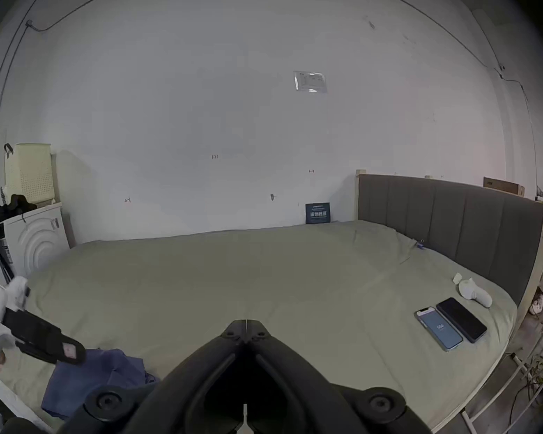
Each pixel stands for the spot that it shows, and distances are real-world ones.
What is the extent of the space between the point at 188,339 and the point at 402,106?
202.8 cm

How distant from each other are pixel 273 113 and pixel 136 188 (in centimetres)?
101.4

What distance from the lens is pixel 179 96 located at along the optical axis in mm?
1037

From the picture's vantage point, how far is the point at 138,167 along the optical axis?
3.526 feet

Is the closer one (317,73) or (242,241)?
(242,241)

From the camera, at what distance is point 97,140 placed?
3.176ft

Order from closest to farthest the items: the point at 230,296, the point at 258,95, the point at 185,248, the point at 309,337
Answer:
the point at 309,337, the point at 230,296, the point at 185,248, the point at 258,95

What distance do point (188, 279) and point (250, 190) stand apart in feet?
2.477

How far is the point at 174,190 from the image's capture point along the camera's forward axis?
1.149 m

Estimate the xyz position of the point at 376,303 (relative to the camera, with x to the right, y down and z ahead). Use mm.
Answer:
(275, 212, 430)

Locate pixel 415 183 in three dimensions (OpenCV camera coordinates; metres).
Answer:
(0.658, -0.164, 0.750)

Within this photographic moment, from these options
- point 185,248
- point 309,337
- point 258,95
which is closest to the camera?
point 309,337

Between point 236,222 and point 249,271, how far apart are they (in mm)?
639

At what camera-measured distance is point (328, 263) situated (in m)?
0.669

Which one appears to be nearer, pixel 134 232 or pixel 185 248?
pixel 185 248

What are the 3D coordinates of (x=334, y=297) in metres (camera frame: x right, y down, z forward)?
(0.170, 0.207, 0.479)

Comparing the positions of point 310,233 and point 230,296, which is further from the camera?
point 310,233

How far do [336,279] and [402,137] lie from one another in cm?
146.8

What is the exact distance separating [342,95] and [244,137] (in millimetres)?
788

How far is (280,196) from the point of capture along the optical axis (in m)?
1.273

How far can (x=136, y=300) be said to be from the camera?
1.472 ft

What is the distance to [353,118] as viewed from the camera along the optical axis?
125.8 centimetres

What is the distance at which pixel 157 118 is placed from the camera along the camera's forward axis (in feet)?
3.410
